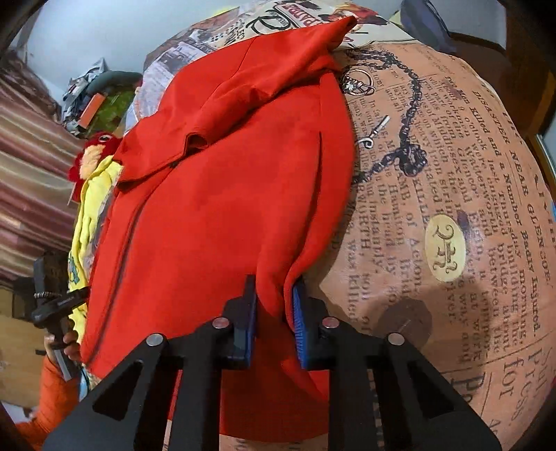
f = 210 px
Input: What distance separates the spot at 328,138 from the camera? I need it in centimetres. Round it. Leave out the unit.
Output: 14
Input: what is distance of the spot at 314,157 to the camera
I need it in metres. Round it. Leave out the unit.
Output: 0.14
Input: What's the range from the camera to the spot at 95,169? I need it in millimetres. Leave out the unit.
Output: 561
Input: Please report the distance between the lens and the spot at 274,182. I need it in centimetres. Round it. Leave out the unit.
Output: 15
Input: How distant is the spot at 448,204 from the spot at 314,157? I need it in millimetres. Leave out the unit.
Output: 98
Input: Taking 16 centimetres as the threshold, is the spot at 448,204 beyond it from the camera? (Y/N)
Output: N
